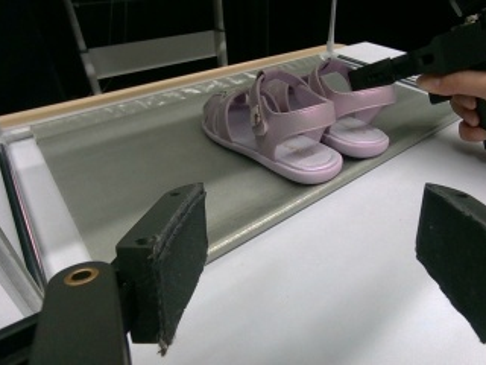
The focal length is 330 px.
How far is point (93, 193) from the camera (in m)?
0.261
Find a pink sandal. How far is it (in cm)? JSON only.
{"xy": [274, 134], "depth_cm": 25.8}
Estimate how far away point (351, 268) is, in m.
0.208
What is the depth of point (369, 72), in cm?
30.0
